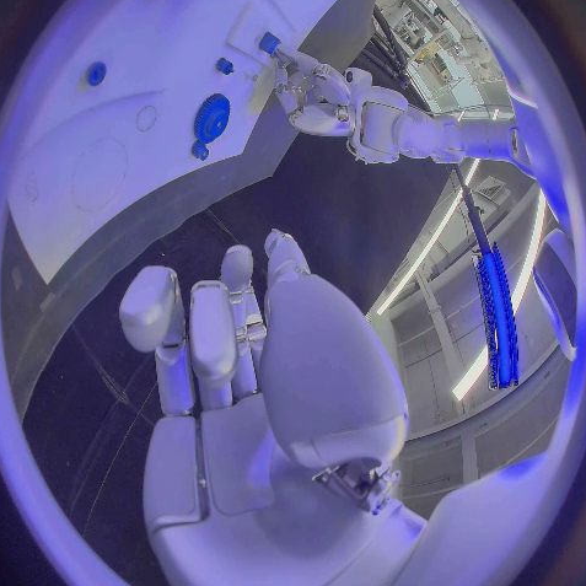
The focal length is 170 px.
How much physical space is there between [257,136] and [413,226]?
995 millimetres

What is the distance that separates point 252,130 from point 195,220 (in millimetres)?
655

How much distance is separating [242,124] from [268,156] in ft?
0.90

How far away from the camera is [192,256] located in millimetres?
747

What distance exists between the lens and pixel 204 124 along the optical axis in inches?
6.05

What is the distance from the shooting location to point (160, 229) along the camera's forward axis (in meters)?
0.23

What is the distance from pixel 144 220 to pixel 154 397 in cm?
58.7

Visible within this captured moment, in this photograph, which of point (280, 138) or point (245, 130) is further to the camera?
point (280, 138)

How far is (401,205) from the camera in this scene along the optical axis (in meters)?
0.80

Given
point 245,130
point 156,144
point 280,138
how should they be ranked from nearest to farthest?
point 156,144 < point 245,130 < point 280,138

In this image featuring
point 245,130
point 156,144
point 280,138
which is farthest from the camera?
point 280,138

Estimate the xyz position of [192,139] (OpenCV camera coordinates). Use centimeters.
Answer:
(-13.9, -17.2, 16.6)

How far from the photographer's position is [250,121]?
0.25m

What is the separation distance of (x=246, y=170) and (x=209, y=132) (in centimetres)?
27.6

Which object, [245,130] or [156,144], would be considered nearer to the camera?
[156,144]

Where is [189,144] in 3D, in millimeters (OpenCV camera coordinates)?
(-143, -167, 168)

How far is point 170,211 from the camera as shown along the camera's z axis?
0.23 meters

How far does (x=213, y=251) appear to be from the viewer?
83.5 cm

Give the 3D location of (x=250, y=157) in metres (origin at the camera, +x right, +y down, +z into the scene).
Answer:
(-0.114, -0.292, 0.380)

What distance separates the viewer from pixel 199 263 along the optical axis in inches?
30.43

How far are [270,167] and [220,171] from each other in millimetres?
357

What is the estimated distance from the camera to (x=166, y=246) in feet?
2.14
